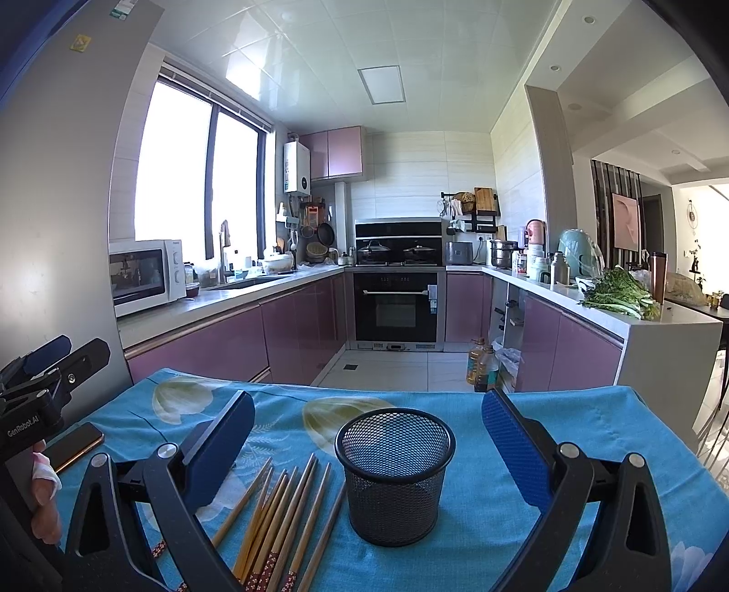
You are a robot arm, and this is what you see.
Which would the camera see as farther away: pixel (224, 453) or pixel (411, 131)? Pixel (411, 131).
Pixel (293, 170) closer than pixel (193, 213)? (Y/N) N.
How far does the table at (592, 410) lie from the point of view of this shot? No need to be exact. Not visible? Then just say "not visible". ~0.3 meters.
